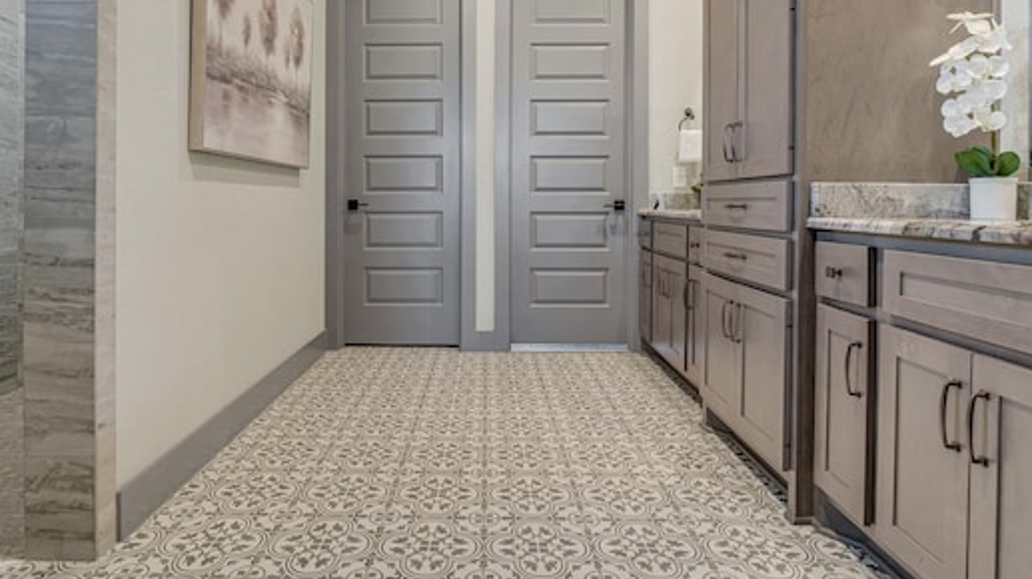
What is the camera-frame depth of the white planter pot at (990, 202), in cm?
162.9
